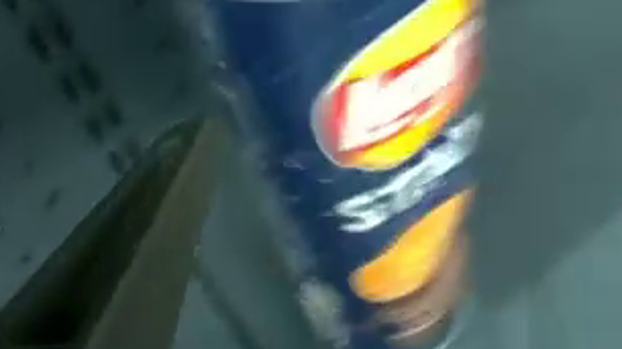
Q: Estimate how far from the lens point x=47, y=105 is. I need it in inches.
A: 11.8 inches
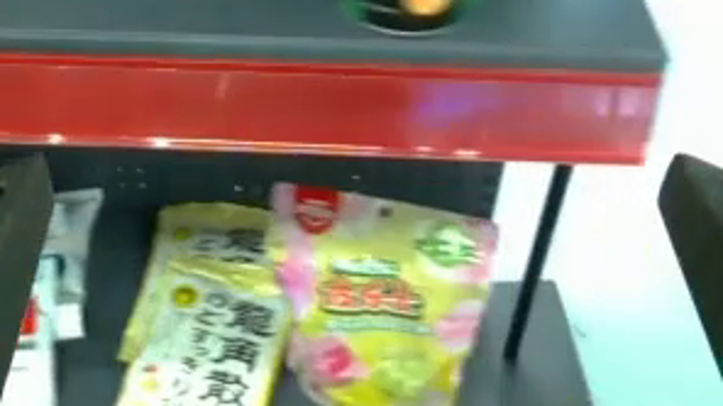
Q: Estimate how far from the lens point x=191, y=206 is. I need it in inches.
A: 32.2 inches
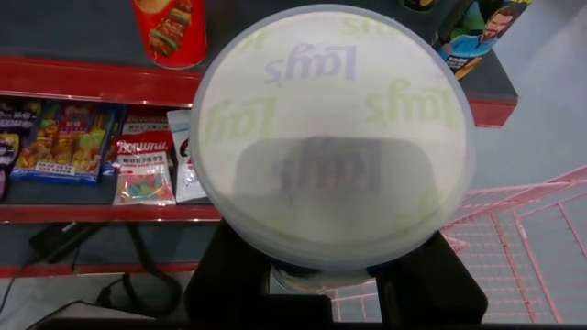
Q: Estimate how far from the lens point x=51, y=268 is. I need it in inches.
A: 36.7 inches
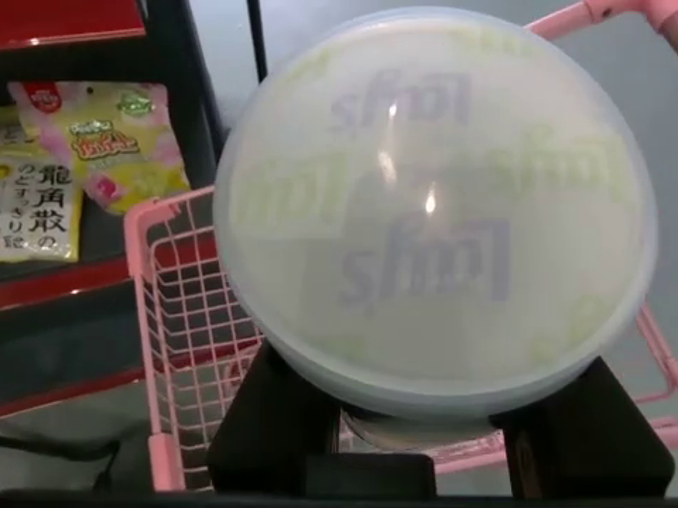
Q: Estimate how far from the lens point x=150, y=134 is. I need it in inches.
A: 23.3 inches
